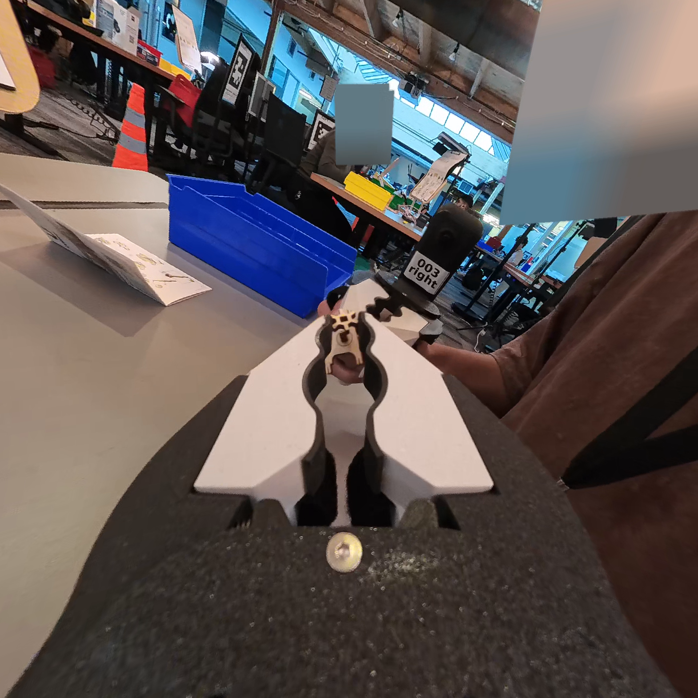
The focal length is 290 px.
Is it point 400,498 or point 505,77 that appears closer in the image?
point 400,498

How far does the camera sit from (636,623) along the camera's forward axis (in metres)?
0.165

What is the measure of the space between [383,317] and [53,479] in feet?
0.856

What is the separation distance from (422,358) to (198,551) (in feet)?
0.265

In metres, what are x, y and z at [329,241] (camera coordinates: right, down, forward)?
(-0.042, -0.229, 0.623)

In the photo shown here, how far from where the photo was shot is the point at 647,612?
6.44 inches

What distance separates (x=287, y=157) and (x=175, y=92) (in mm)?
1117

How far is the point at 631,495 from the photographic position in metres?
0.196

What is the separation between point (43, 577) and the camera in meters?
0.153

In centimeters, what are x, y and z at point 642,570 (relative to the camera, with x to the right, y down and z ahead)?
(17.4, 13.1, 17.3)

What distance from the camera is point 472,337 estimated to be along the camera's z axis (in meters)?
3.262

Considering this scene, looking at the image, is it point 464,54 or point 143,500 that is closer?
point 143,500

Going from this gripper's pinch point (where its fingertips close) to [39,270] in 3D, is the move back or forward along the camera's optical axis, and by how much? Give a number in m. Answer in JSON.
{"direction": "forward", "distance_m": 0.162}

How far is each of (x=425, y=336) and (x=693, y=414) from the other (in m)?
0.175

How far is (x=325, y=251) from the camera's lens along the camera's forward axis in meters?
0.630

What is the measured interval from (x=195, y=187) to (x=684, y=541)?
67.4 centimetres

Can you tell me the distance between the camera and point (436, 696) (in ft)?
0.120

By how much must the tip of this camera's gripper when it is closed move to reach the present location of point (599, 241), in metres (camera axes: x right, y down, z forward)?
(1.705, -0.719, 1.839)

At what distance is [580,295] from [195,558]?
0.408 meters

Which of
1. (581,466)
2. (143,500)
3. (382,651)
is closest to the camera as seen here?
(382,651)

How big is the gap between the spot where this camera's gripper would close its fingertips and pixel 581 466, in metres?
0.222

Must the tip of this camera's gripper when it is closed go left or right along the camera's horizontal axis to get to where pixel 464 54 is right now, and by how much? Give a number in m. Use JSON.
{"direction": "right", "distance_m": 1.878}

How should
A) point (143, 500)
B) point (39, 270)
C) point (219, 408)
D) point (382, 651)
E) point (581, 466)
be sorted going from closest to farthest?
point (382, 651)
point (143, 500)
point (219, 408)
point (581, 466)
point (39, 270)

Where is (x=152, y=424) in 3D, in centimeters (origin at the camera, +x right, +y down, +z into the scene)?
(-16.2, 6.2, 24.1)

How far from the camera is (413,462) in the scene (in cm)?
6.9

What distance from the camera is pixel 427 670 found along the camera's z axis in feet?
0.126

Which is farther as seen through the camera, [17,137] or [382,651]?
[17,137]
